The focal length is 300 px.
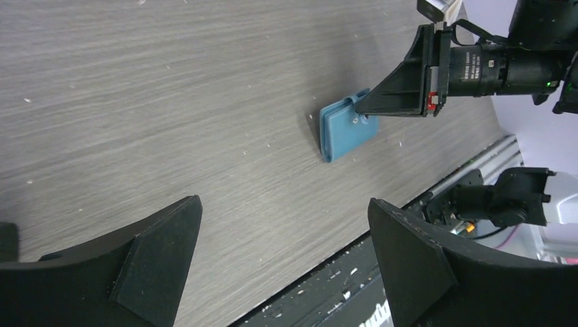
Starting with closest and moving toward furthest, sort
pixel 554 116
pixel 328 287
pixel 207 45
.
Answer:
pixel 207 45, pixel 328 287, pixel 554 116

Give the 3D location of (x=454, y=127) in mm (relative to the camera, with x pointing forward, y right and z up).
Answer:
(591, 334, 74)

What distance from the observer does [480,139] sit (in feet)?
2.100

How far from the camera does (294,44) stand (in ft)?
1.353

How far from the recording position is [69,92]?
27.7 cm

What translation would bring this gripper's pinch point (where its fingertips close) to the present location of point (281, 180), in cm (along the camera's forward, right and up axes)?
(23.2, -0.6, -0.3)

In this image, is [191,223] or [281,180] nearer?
[191,223]

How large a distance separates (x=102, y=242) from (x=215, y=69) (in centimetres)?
30.1

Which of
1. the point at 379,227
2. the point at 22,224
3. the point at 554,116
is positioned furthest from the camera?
the point at 554,116

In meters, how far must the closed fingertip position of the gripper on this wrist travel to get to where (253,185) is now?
0.216

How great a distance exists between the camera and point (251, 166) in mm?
361

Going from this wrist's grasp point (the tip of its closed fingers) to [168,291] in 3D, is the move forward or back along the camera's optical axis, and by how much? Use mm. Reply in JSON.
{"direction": "back", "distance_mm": 41}

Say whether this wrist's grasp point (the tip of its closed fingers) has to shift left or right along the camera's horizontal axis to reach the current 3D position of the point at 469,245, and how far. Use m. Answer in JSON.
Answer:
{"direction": "right", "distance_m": 0.055}

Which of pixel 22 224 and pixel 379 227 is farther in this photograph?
pixel 22 224

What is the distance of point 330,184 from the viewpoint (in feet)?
1.380

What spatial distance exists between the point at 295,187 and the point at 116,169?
20.8 cm

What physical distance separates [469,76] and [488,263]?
319 millimetres

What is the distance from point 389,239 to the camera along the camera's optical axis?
0.118 meters

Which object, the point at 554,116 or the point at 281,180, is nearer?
the point at 281,180

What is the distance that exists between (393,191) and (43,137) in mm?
457

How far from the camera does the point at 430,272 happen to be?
85 millimetres

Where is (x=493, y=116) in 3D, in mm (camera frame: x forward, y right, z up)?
(677, 474, 111)

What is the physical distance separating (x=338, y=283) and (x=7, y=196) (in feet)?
1.230

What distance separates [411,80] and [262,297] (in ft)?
1.030

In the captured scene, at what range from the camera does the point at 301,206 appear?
393 millimetres

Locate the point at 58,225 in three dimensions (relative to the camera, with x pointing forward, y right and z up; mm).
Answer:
(263, -208, -55)

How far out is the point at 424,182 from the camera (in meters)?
0.527
